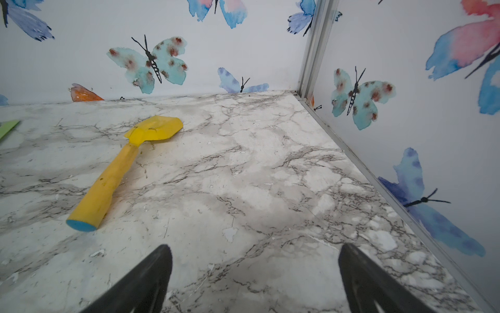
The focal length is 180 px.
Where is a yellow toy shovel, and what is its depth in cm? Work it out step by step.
Location: (121, 167)
Endpoints: (72, 227), (165, 116)
Size in pixels = sqrt((165 - 72)^2 + (227 - 116)^2) = 145 px
True size ≈ 18.5 cm
Depth = focal length * true size / size in pixels = 180 * 18.5 / 145 = 23.0 cm
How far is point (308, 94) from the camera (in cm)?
49.0
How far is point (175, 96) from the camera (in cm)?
39.4
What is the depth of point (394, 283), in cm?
6.8
